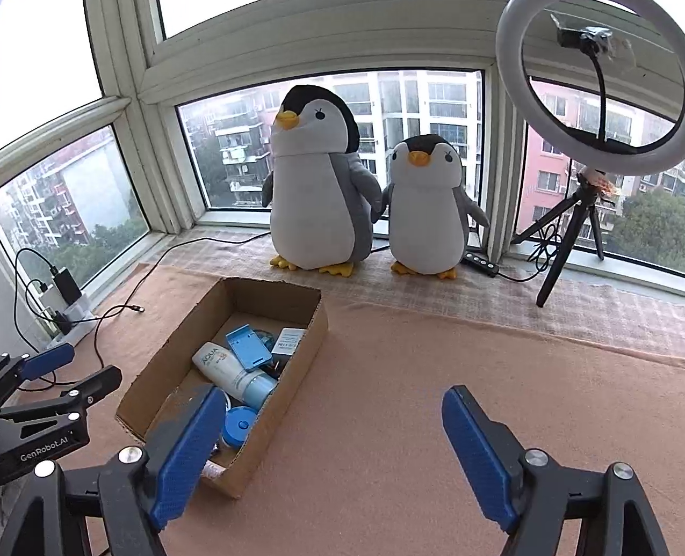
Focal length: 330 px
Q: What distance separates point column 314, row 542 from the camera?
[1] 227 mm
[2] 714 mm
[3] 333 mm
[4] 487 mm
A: 1
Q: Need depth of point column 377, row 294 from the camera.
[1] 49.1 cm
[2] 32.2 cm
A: 1
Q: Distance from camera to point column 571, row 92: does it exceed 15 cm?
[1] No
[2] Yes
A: 2
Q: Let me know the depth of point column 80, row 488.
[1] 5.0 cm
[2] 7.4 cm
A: 1
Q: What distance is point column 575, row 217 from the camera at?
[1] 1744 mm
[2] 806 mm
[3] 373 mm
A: 3
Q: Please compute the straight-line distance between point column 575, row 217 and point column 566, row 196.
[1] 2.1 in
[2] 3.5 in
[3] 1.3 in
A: 3
